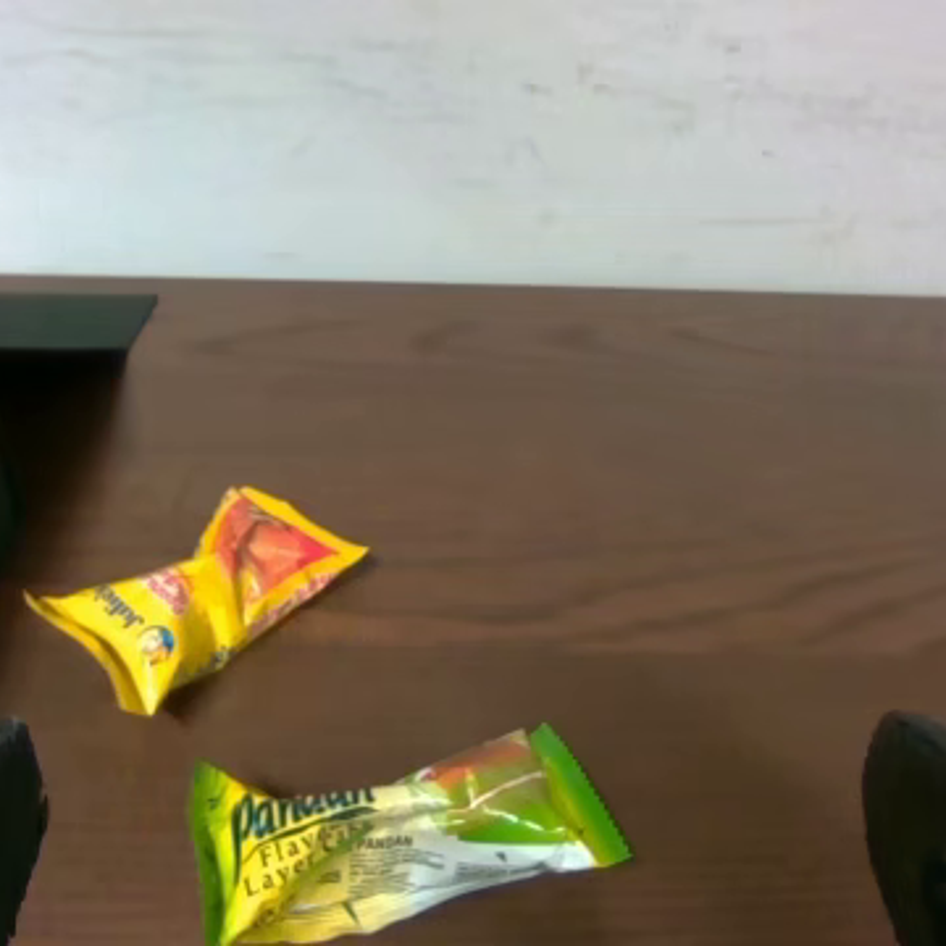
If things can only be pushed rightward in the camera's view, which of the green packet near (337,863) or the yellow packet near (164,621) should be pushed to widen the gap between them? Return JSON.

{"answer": "the green packet"}

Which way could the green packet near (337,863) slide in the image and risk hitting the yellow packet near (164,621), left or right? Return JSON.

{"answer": "left"}

